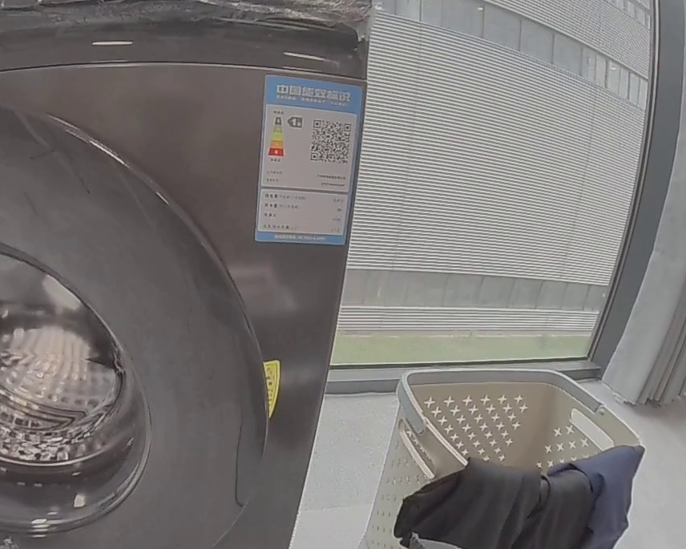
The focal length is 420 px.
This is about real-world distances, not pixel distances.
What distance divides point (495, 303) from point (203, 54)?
140.7cm

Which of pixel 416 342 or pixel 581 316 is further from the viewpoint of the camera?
pixel 581 316

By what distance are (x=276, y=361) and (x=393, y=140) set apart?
3.185 ft

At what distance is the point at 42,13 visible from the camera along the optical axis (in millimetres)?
188

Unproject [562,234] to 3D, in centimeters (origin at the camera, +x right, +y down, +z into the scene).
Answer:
(79.1, -15.7, 151.2)

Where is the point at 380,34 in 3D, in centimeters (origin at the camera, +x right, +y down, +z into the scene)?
(12.6, -62.6, 106.8)

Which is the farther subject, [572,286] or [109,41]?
[572,286]

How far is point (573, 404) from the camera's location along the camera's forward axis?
29.51 inches

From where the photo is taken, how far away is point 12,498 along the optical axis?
29.2 cm

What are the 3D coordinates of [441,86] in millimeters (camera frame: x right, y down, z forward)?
(291, -523, 1177)

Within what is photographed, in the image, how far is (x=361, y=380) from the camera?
1267 mm

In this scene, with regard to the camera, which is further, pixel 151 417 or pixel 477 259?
pixel 477 259

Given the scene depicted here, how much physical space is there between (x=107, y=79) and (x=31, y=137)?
0.195ft

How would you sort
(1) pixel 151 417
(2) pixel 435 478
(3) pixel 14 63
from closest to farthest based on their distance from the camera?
(3) pixel 14 63 < (1) pixel 151 417 < (2) pixel 435 478

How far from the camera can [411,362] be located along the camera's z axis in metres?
1.419

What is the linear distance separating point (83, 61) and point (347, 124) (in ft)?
0.568

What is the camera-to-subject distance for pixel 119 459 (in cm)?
30.1

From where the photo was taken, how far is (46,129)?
195 mm

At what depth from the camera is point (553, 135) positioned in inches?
54.25

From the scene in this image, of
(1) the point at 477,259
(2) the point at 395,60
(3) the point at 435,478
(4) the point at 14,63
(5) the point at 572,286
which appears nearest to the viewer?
(4) the point at 14,63

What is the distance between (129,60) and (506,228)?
1.350 meters

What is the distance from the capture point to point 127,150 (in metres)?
0.237

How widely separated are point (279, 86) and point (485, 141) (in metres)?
1.157
